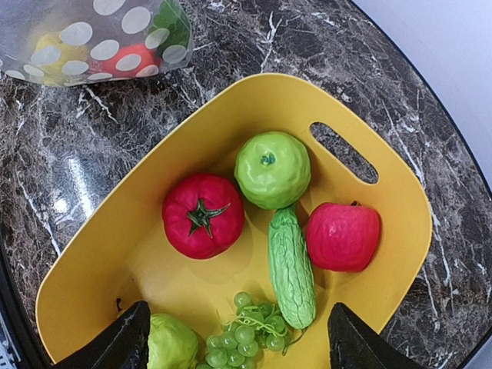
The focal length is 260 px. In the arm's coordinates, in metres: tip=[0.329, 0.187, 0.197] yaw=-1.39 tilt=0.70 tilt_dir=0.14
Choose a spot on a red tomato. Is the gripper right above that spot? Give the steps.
Red tomato: at (202, 209)
Going straight down, the gripper lands at: (233, 277)
Error right in the image ~ -0.027 m
Error up in the image ~ 0.062 m
Image right, in the arm's axes = (cos(yaw), sin(yaw)) = (cos(-1.39), sin(-1.39)) = (0.180, -0.984)
Image up, in the arm's axes = (-sin(yaw), cos(yaw)) = (0.984, 0.180)
Move = error right * image right + error up * image up = -0.027 * (0.180, -0.984) + 0.062 * (0.984, 0.180) = (0.056, 0.038) m
Target = tip + move = (0.329, 0.187) + (0.056, 0.038) = (0.385, 0.225) m
Distance to move = sqrt(0.056**2 + 0.038**2) = 0.068 m
Lined up (within 0.02 m)? 0.068 >= 0.02, so no
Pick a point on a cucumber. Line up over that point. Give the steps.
Cucumber: at (290, 269)
Going straight down, the gripper lands at: (233, 277)
Error right in the image ~ 0.053 m
Error up in the image ~ 0.010 m
Image right, in the arm's axes = (cos(yaw), sin(yaw)) = (cos(-1.39), sin(-1.39)) = (0.180, -0.984)
Image up, in the arm's axes = (-sin(yaw), cos(yaw)) = (0.984, 0.180)
Move = error right * image right + error up * image up = 0.053 * (0.180, -0.984) + 0.010 * (0.984, 0.180) = (0.019, -0.050) m
Target = tip + move = (0.329, 0.187) + (0.019, -0.050) = (0.348, 0.137) m
Distance to move = sqrt(0.019**2 + (-0.050)**2) = 0.053 m
Lined up before the move (within 0.02 m)? 0.053 >= 0.02, so no
